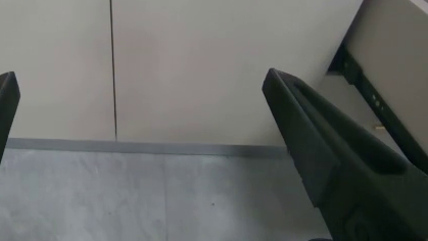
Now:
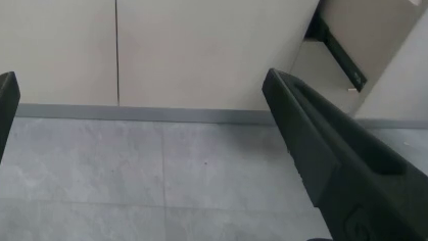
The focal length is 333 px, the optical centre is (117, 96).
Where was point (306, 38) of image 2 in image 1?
[329, 71]
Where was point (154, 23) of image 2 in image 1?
[156, 57]
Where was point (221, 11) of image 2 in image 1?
[232, 44]
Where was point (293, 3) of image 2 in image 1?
[317, 35]
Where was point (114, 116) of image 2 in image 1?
[112, 148]
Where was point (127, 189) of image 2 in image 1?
[126, 236]
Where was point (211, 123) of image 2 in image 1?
[220, 155]
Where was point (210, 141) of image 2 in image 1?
[218, 177]
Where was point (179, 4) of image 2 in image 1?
[184, 36]
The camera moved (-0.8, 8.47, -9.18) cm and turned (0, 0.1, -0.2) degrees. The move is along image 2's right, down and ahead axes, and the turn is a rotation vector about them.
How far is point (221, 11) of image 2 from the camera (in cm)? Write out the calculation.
Match in image 1: (232, 44)
Lens distortion: small
With the camera's turn undone = (232, 44) rotated by (0, -0.1, 0.2) degrees = (232, 44)
Disparity in y = 44 - 11 = 33 px
Pixels from centre = 44 - 96 = -52 px
Depth = (focal length * move down - pixels from centre * move ahead) / disparity = (333 * 8.47 - (-52) * (-9.18)) / 33 = (2820.51 - 477.36) / 33 = 2343.15 / 33 = 71.0 cm
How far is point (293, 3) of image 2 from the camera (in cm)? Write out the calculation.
Match in image 1: (317, 35)
Lens distortion: small
With the camera's turn undone = (317, 35) rotated by (0, -0.1, 0.2) degrees = (316, 36)
Disparity in y = 36 - 3 = 33 px
Pixels from centre = 36 - 96 = -60 px
Depth = (focal length * move down - pixels from centre * move ahead) / disparity = (333 * 8.47 - (-60) * (-9.18)) / 33 = (2820.51 - 550.8) / 33 = 2269.71 / 33 = 68.8 cm
